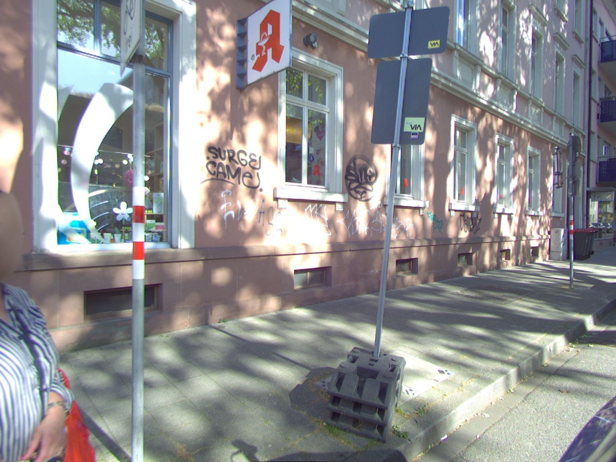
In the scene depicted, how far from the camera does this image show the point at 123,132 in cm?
766

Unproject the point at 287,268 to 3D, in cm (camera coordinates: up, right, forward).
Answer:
(-51, -30, 539)

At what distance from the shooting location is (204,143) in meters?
4.55

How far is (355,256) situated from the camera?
6.41 meters

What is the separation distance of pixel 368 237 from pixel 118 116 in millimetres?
4276

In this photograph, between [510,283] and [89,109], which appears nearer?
[89,109]

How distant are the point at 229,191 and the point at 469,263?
6984 mm

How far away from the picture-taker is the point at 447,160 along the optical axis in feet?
28.3

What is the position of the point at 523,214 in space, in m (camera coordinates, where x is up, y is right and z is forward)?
(0.49, 6.57, 11.83)

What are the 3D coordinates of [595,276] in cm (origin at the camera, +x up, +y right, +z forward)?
(-109, 714, 969)

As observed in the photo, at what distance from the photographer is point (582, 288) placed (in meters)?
7.96

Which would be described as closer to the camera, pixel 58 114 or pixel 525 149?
pixel 58 114

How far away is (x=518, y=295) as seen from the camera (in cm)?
693

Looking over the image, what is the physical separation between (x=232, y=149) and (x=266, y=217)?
101 centimetres

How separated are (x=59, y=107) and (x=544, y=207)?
1415 cm

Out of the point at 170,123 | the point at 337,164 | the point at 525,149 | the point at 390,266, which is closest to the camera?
the point at 170,123

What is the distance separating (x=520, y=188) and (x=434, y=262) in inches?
216

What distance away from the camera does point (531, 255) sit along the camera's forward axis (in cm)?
1208

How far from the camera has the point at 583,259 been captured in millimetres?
13467

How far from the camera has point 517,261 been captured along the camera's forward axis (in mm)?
11260

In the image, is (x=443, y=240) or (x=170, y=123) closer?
(x=170, y=123)

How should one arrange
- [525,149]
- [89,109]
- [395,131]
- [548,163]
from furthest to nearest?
[548,163] → [525,149] → [89,109] → [395,131]

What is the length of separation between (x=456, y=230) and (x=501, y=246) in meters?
2.52
